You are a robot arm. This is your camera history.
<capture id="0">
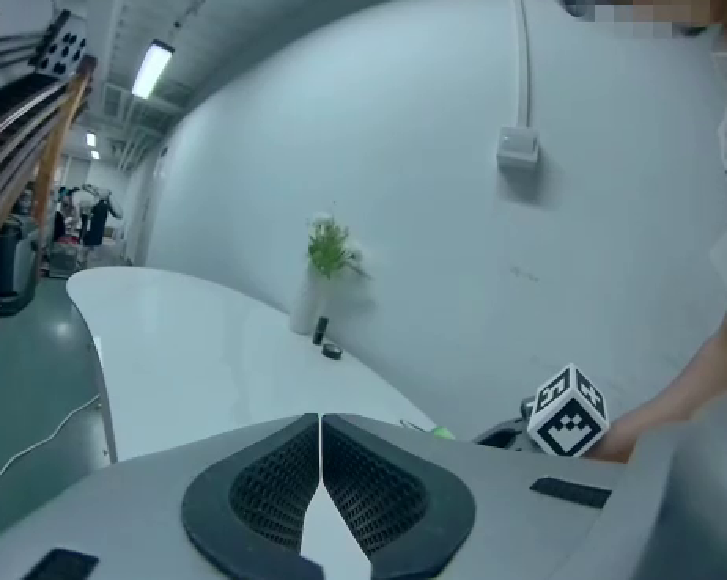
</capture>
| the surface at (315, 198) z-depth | 77.2 cm. |
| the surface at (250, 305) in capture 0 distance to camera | 72.3 cm. |
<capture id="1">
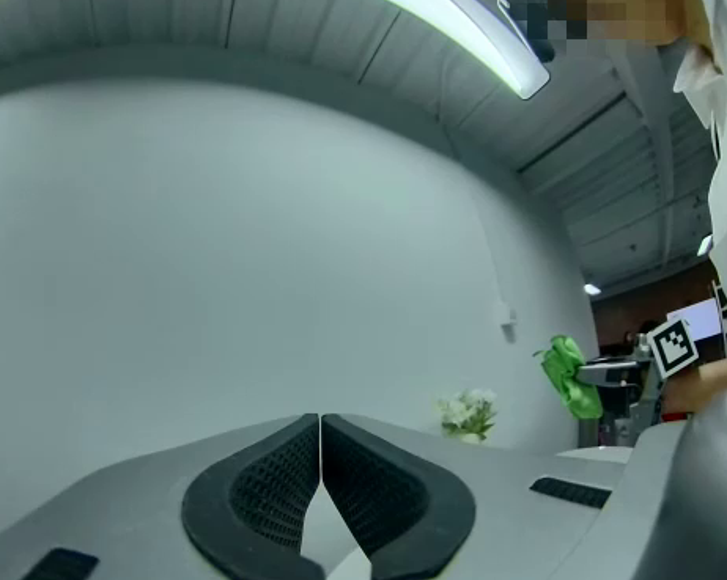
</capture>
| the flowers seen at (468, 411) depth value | 63.6 cm. |
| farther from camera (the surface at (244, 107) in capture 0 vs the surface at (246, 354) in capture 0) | The surface at (244, 107) in capture 0. |
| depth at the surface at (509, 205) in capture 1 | 145.0 cm. |
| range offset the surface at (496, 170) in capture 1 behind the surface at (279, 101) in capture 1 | 82.3 cm. |
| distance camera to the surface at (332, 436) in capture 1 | 9.2 cm. |
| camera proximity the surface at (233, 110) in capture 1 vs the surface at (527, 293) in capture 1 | The surface at (233, 110) in capture 1. |
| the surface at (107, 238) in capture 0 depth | 294.6 cm. |
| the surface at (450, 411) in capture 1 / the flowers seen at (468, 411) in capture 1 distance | 5.0 cm. |
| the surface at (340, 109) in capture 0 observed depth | 75.6 cm. |
